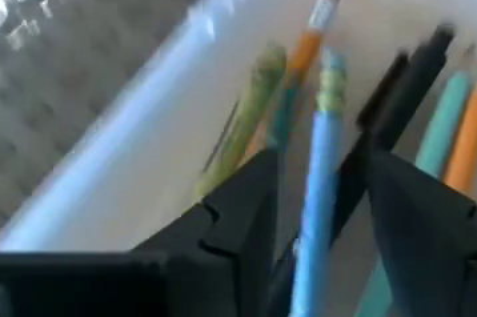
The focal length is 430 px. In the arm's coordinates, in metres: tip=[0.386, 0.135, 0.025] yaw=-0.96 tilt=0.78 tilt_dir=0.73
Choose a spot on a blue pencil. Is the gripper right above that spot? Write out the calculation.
Blue pencil: pixel (316, 187)
Spot straight below the gripper: (331, 178)
Gap right in the picture: about -0.004 m
Gap up in the picture: about -0.002 m
Picture right, in the arm's axes = (cos(yaw), sin(yaw)) = (cos(-0.96), sin(-0.96)) = (0.574, -0.819)
Picture up, in the arm's axes = (-sin(yaw), cos(yaw)) = (0.819, 0.574)
Move = gap right * picture right + gap up * picture up = -0.004 * (0.574, -0.819) + (-0.002) * (0.819, 0.574) = (-0.004, 0.002) m
Target = tip + move = (0.386, 0.135) + (-0.004, 0.002) = (0.382, 0.137) m
Length of the move = sqrt((-0.004)^2 + 0.002^2) = 0.004 m
Lined up (within 0.02 m)? 0.004 < 0.02, so yes
